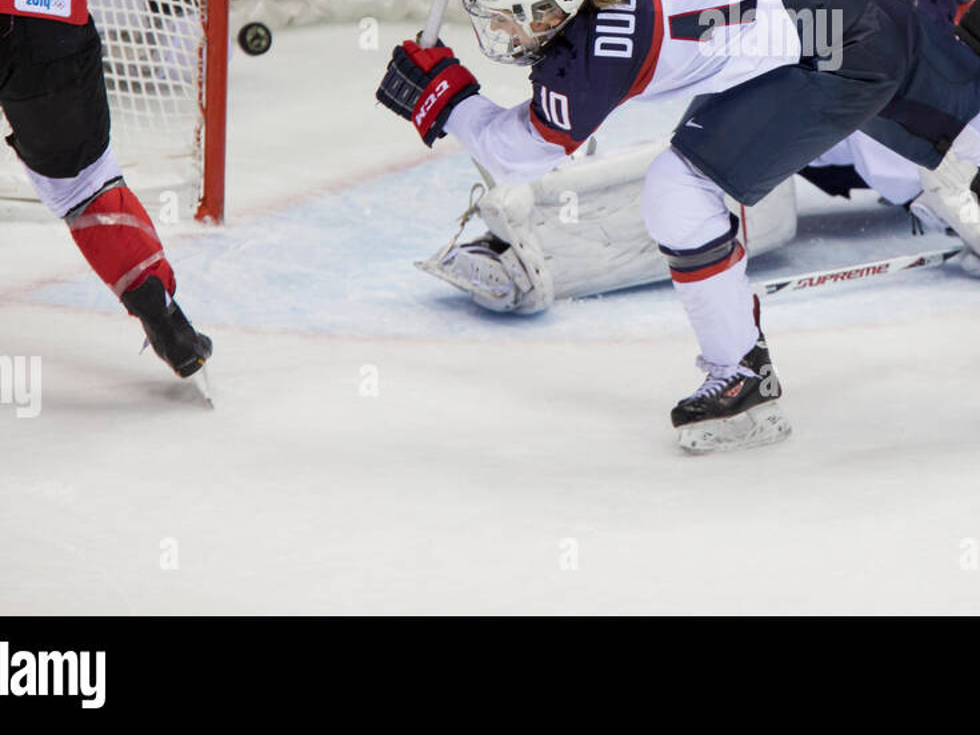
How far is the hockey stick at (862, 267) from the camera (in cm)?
770.7
